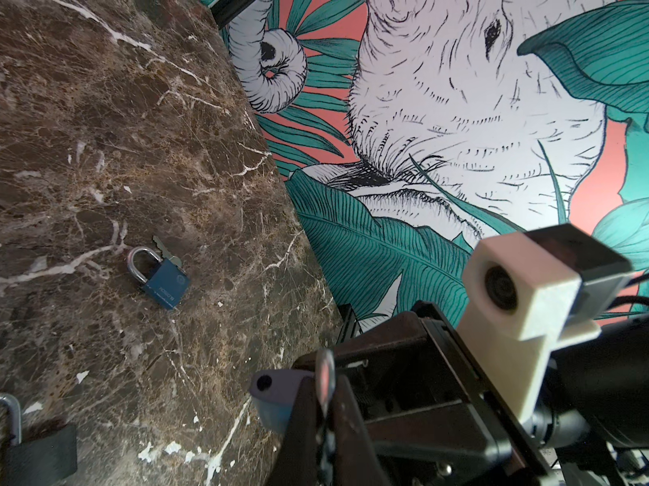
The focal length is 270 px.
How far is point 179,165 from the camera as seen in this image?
1.156 feet

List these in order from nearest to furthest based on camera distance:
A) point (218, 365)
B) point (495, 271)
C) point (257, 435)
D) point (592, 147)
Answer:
point (495, 271) → point (218, 365) → point (257, 435) → point (592, 147)

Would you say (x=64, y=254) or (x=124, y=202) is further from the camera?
(x=124, y=202)

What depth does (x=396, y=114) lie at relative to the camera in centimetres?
58.0

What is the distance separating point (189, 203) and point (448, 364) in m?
0.330

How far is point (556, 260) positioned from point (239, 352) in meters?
0.338

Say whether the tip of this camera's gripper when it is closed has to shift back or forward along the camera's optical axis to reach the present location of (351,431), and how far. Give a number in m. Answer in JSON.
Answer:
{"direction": "back", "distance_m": 0.026}

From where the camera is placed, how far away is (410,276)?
67.6 cm

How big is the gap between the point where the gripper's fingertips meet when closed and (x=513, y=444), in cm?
10.0

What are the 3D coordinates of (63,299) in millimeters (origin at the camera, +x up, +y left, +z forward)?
(-40, 199, 207)

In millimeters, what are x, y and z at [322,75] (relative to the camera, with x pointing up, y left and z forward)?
(349, 6, 599)

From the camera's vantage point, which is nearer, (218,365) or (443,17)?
(218,365)

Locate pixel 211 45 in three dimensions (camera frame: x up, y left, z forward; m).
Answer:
(0.356, 0.216, 0.512)

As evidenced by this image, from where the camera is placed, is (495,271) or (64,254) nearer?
(495,271)

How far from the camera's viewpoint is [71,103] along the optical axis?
9.99 inches

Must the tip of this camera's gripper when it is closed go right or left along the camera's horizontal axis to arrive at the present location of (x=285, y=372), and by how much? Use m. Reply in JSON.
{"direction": "left", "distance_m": 0.019}

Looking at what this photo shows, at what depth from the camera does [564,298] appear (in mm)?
100

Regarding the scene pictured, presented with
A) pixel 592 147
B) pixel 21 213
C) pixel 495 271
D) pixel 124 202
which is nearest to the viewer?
pixel 495 271

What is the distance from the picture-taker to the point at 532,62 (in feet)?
1.616

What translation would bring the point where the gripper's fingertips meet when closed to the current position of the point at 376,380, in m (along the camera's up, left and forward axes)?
(-0.032, -0.034, 0.078)

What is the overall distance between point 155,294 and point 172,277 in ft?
0.076

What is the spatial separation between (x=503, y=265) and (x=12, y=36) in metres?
0.397

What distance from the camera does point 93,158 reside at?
0.257 meters

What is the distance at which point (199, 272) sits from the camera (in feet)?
1.080

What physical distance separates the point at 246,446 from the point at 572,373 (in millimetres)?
316

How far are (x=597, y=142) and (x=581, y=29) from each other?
0.184 m

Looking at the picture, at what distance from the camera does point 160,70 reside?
370 mm
